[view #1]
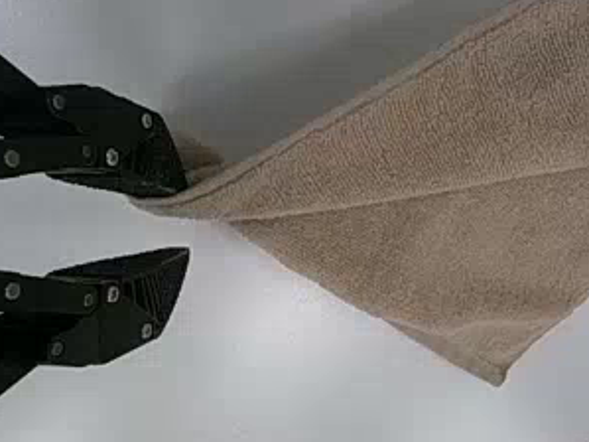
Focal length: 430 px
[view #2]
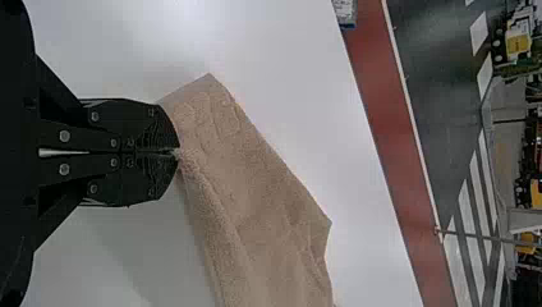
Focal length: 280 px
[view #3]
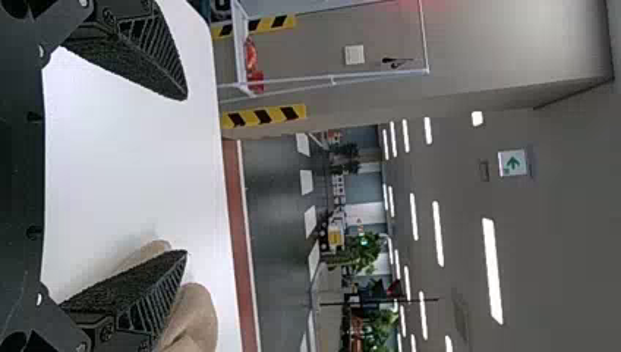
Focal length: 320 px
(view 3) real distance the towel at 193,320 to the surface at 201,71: 43.3 centimetres
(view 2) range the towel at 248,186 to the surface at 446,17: 516.3 centimetres
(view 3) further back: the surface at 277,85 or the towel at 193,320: the surface at 277,85
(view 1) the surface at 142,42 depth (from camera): 19.1 centimetres
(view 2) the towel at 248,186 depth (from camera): 34.2 centimetres
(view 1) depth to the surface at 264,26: 19.2 centimetres
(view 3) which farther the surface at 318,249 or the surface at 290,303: the surface at 318,249
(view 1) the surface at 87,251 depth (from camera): 24.5 centimetres
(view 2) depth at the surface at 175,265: 28.2 centimetres
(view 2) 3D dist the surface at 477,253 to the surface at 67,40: 580.5 centimetres
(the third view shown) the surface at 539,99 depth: 238.7 centimetres
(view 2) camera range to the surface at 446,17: 419.3 centimetres
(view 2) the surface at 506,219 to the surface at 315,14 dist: 801.2 centimetres
